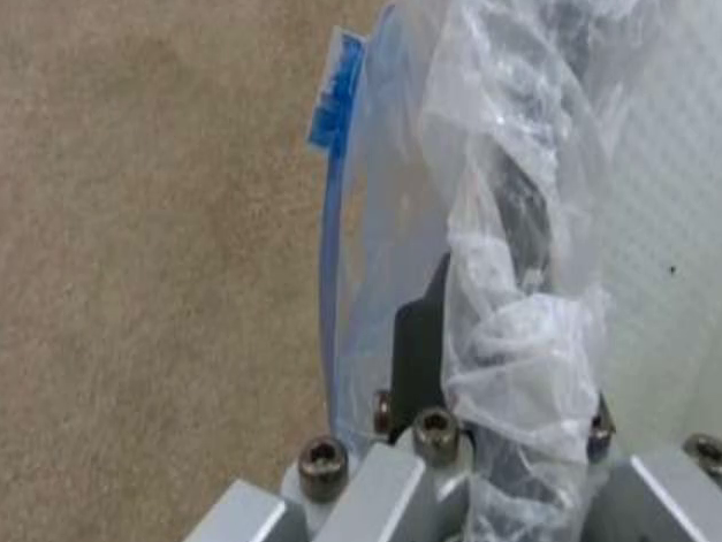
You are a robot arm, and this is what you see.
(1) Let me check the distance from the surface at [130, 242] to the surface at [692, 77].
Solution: approx. 42.7 centimetres
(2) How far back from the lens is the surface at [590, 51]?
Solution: approx. 10.1 centimetres
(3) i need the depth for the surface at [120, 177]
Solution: approx. 48.5 centimetres
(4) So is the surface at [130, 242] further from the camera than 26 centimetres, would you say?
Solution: yep
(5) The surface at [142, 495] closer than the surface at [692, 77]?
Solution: nope
